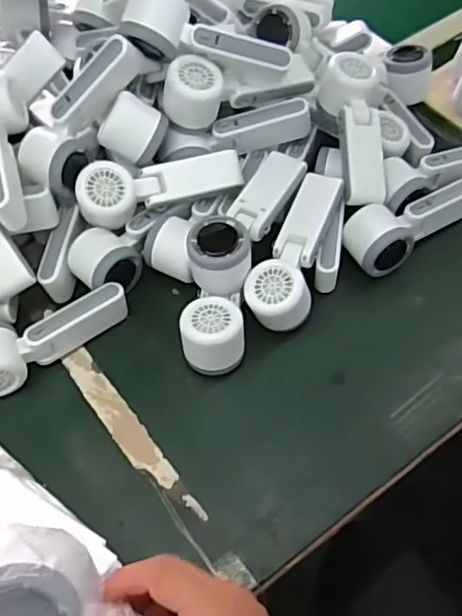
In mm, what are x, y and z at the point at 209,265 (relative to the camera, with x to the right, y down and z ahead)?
(-18, -36, 536)

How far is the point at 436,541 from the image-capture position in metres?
1.22

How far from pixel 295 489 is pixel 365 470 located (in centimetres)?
6.5

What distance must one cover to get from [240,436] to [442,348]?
0.720 ft

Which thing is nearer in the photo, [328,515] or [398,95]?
[328,515]

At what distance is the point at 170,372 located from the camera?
0.57 m

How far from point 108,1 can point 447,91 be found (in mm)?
417

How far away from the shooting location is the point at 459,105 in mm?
738

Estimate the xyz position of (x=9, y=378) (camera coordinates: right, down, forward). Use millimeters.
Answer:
(-203, 66, 538)

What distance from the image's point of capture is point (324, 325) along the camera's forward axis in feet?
1.93

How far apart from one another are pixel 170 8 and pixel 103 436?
1.358ft

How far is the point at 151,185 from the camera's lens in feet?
1.99

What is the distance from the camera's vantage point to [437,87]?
2.528 ft

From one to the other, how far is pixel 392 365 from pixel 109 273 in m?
0.29

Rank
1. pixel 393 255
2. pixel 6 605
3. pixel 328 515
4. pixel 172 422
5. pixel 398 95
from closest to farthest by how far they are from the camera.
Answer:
pixel 6 605
pixel 328 515
pixel 172 422
pixel 393 255
pixel 398 95

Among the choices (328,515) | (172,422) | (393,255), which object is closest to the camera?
(328,515)

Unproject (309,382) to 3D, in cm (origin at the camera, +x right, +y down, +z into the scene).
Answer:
(7.6, 7.4, 55.9)

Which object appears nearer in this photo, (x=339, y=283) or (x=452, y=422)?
(x=452, y=422)

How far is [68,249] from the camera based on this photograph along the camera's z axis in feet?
1.97

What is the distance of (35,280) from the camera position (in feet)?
1.89

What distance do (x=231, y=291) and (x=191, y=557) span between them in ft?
0.80

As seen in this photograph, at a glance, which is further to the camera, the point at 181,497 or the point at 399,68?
the point at 399,68

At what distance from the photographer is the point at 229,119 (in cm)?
63.9
